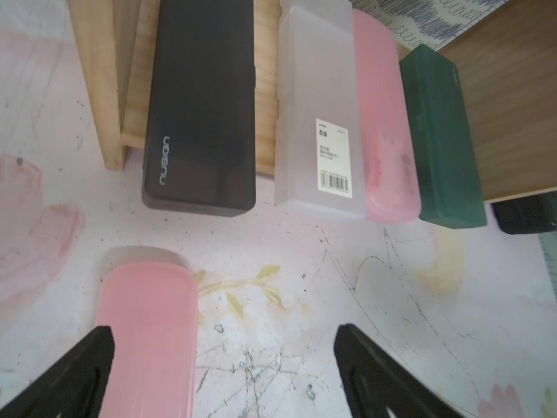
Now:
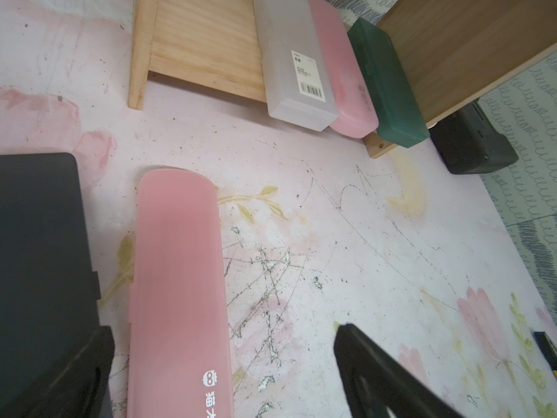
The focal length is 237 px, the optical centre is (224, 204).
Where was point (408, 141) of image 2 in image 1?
[457, 226]
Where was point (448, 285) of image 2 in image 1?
[471, 383]
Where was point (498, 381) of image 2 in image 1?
out of view
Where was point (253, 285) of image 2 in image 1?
[231, 400]
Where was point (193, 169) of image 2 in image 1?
[177, 248]
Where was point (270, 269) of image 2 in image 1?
[255, 378]
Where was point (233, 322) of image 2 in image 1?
out of view
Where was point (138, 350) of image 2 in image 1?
out of view
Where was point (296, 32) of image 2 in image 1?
[328, 86]
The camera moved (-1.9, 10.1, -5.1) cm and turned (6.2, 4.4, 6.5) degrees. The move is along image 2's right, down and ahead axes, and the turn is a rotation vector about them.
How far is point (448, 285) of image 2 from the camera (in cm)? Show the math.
Match in image 1: (471, 383)
Lens distortion: small, but non-square pixels can throw off triangulation
Depth ≈ 36.4 cm
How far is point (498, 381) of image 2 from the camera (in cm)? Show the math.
Match in image 1: out of view, so can't triangulate
Depth ≈ 32.9 cm
